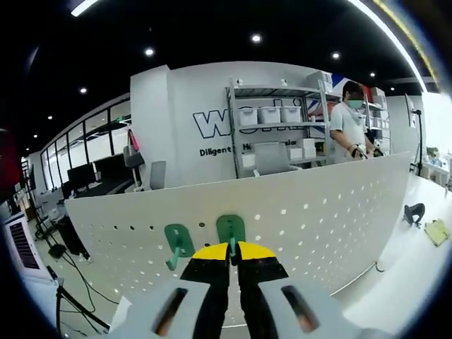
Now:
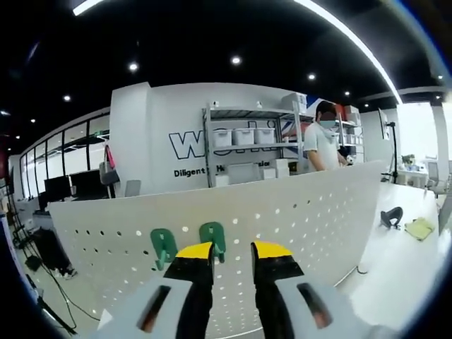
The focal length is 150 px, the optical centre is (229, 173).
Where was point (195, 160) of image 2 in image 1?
[220, 139]
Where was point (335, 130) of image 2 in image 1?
[362, 112]
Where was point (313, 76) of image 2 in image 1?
[338, 55]
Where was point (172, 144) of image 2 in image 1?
[197, 124]
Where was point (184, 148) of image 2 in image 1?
[209, 127]
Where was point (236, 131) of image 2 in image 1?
[261, 110]
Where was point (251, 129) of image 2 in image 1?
[277, 107]
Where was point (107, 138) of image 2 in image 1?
[129, 122]
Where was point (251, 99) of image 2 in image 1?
[276, 77]
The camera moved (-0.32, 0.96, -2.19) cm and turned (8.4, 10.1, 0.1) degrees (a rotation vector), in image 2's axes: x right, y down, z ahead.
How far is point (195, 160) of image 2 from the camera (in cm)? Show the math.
In image 1: (220, 139)
Lens distortion: small
With the camera's turn undone = (220, 139) rotated by (-8.4, -10.1, -0.1) degrees = (193, 161)
Parallax in x = 193 - 195 = -2 px, too small to triangulate
Depth by eye ≈ 250.6 cm
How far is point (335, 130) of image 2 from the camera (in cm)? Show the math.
In image 1: (362, 112)
Lens distortion: too large to triangulate
Depth by eye ≈ 289.3 cm
